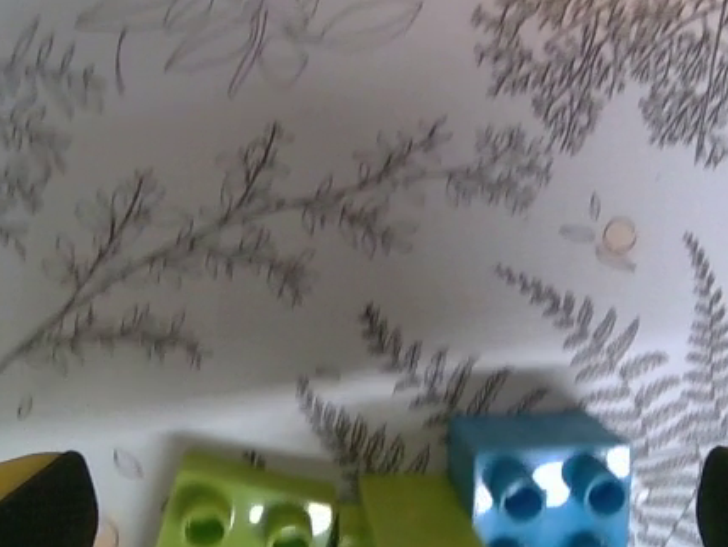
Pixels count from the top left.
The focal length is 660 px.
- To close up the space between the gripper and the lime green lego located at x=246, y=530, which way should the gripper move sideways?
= left
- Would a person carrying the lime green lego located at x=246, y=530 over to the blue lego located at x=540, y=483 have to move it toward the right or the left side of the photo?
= right
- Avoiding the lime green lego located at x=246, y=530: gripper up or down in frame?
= up
